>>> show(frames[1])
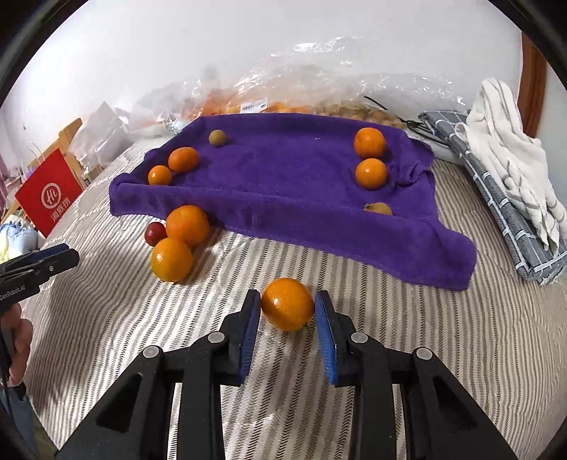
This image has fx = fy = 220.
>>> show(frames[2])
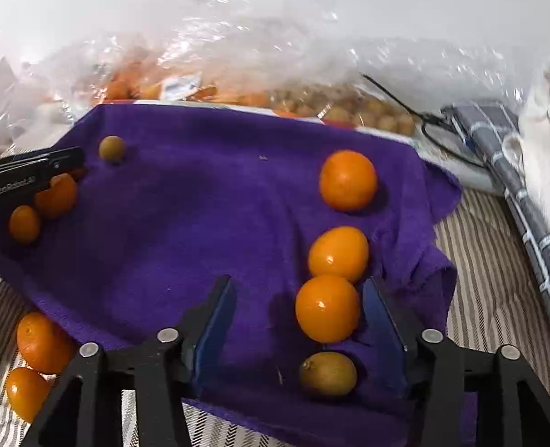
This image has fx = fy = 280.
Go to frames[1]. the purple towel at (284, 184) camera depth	8.7 inches
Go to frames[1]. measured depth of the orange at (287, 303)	4.5 inches
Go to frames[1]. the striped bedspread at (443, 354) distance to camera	4.2 inches
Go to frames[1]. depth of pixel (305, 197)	8.1 inches
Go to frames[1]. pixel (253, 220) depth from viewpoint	6.8 inches
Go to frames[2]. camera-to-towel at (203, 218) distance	7.6 inches
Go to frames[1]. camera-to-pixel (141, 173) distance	8.7 inches
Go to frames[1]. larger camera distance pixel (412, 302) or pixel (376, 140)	pixel (376, 140)
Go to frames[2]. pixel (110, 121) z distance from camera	9.9 inches
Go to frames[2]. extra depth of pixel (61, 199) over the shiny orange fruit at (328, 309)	2.4 inches
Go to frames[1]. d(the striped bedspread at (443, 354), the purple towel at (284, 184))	8.3 inches
